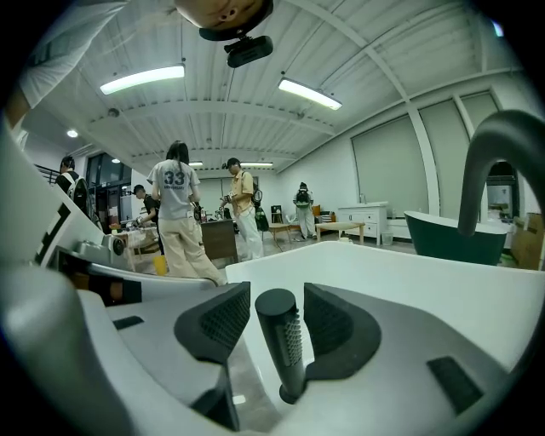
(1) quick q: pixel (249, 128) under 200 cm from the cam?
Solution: No.
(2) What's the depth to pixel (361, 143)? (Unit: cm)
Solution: 255.6 cm.
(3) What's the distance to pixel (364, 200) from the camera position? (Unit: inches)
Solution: 102.6 in.
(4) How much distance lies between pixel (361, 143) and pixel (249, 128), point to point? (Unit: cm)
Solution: 278.3 cm.
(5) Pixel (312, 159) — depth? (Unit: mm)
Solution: 4081 mm.
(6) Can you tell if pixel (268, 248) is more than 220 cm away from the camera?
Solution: Yes.
